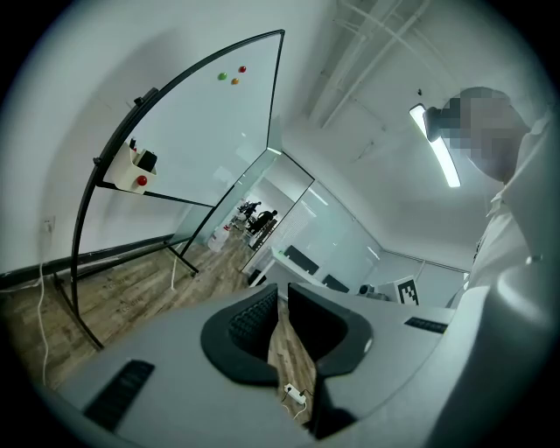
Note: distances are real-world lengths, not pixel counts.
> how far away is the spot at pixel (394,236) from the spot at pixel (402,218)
The distance separating the spot at pixel (402,218) and the spot at pixel (394,236) is roughly 52 cm.
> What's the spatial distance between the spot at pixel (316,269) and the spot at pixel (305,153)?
The distance of the spot at pixel (316,269) from the spot at pixel (305,153) is about 244 cm.
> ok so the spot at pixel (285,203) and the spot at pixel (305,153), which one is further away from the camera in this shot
In terms of distance to the camera, between the spot at pixel (285,203) and the spot at pixel (305,153) the larger belongs to the spot at pixel (285,203).
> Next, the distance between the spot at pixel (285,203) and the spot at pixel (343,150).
Measured point to point, the spot at pixel (285,203) and the spot at pixel (343,150) are 184 cm apart.
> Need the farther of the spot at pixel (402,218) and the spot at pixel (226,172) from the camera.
Looking at the spot at pixel (402,218) and the spot at pixel (226,172), the one further back is the spot at pixel (402,218).
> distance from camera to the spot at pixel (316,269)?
The spot at pixel (316,269) appears at a camera distance of 259 cm.
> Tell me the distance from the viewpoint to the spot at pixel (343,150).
Along the camera's viewing axis, the spot at pixel (343,150) is 256 cm out.
